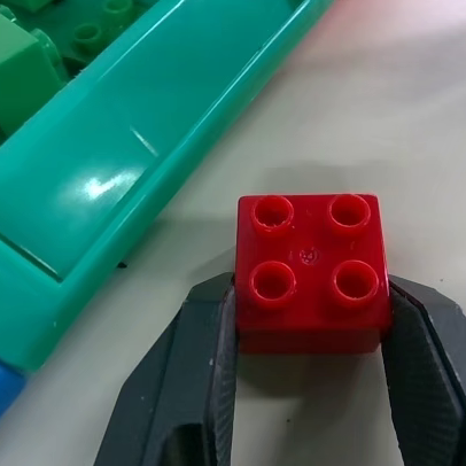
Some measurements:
The block at column 311, row 262 measures 0.029 m across.
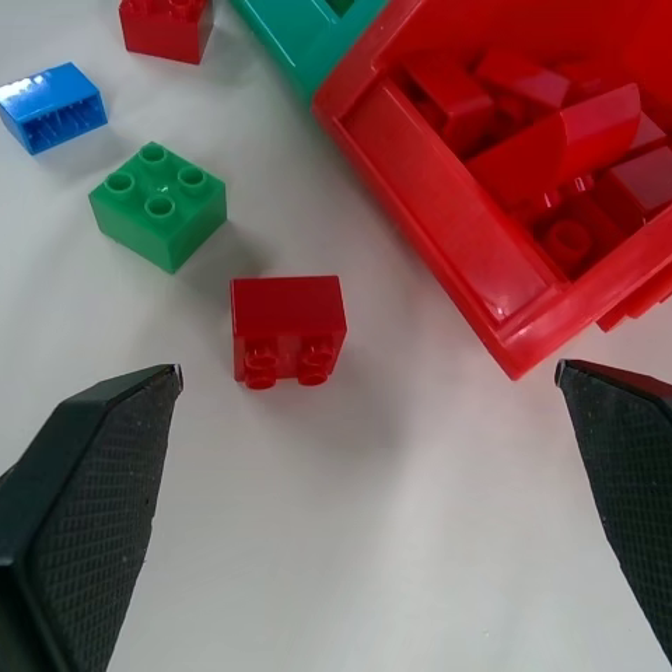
The small blue studded plastic brick at column 48, row 108 measures 0.034 m across.
